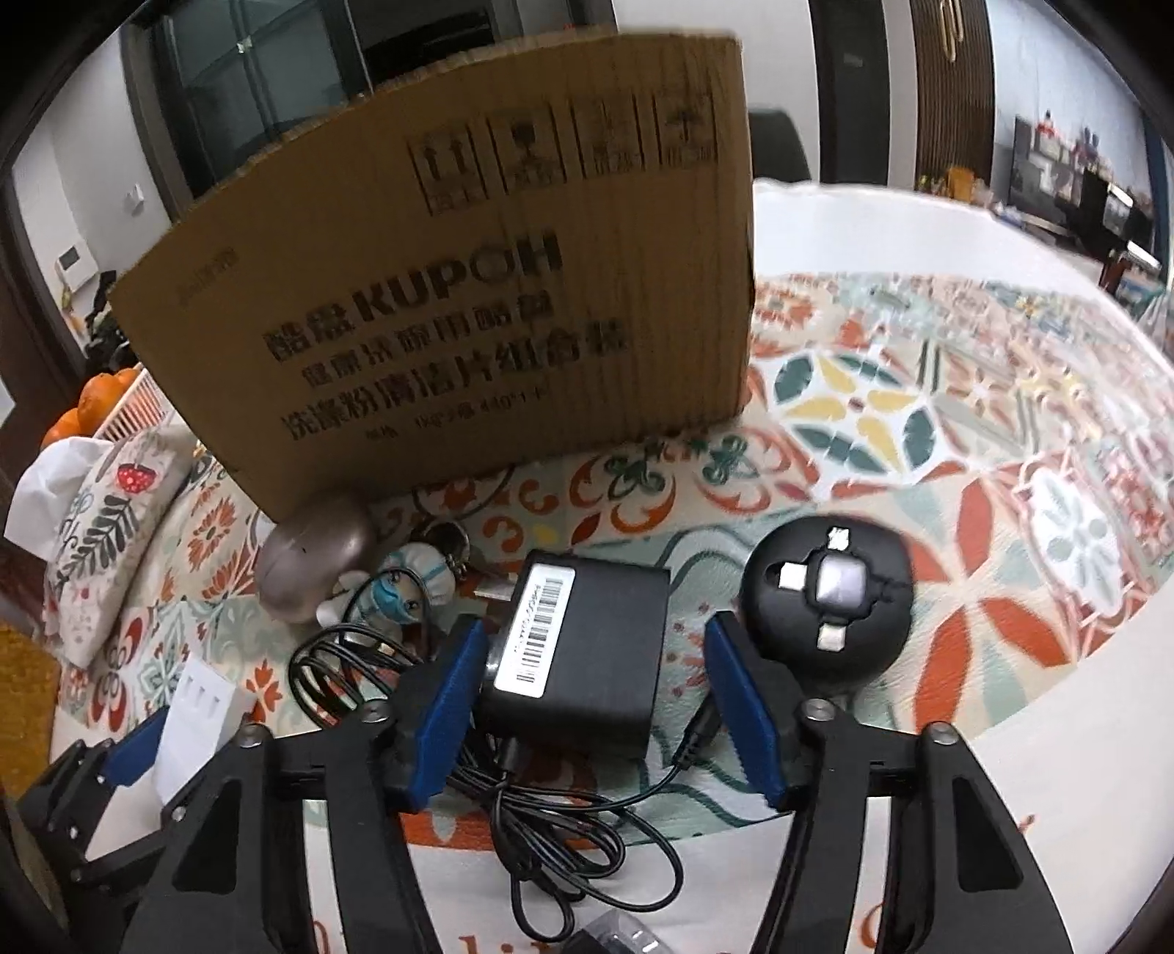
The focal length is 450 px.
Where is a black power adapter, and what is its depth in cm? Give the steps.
Location: (572, 671)
Edge pixels: (494, 642), (659, 667)
Apparent size = √((659 − 494)² + (667 − 642)²) = 167 px
Actual size ≈ 4.0 cm
Distance from the camera = focal length × actual size / apparent size = 450 × 4.0 / 167 = 10.8 cm
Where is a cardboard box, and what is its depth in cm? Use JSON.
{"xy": [495, 263], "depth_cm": 11.5}
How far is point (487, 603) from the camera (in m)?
0.150
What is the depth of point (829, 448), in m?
0.168
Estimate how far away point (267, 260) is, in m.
0.094
